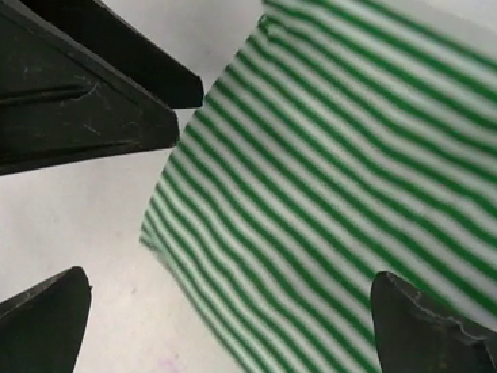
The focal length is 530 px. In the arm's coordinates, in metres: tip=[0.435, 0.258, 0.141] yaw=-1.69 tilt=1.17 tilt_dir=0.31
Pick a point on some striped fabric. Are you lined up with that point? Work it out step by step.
Striped fabric: pixel (360, 145)
Where the gripper would land, going straight down: (428, 283)
Offset right in the picture ≈ -0.022 m
Offset up in the picture ≈ 0.064 m
Picture right, in the arm's axes = (cos(yaw), sin(yaw)) = (cos(-1.69), sin(-1.69)) = (-0.119, -0.993)
Picture up, in the arm's axes = (-sin(yaw), cos(yaw)) = (0.993, -0.119)
Move = offset right × picture right + offset up × picture up = -0.022 × (-0.119, -0.993) + 0.064 × (0.993, -0.119) = (0.066, 0.014) m
Target = tip + move = (0.435, 0.258) + (0.066, 0.014) = (0.501, 0.272) m
Length of the move = √(0.066² + 0.014²) = 0.067 m
Lined up (within 0.02 m)? 0.067 ≥ 0.02, so no
